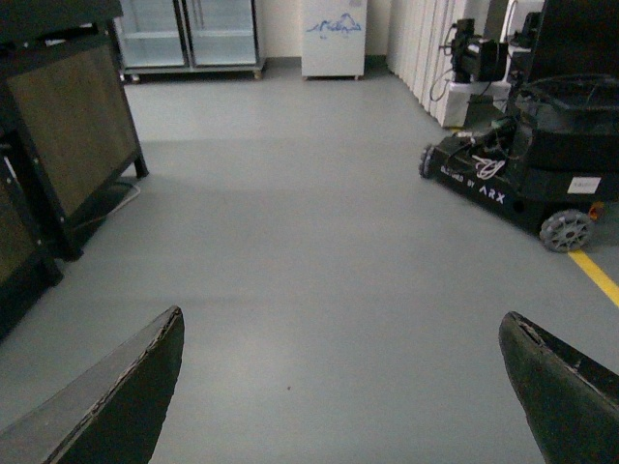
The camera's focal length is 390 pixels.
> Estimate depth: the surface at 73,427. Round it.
0.06 metres
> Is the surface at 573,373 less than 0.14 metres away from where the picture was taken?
Yes
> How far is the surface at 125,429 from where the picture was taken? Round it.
0.07 metres
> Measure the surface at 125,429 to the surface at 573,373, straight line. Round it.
0.09 metres
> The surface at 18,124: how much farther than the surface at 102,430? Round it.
0.94 metres
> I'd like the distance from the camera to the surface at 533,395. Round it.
0.09 metres
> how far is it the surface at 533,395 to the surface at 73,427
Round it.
0.09 metres
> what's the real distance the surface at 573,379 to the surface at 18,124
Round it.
1.29 metres
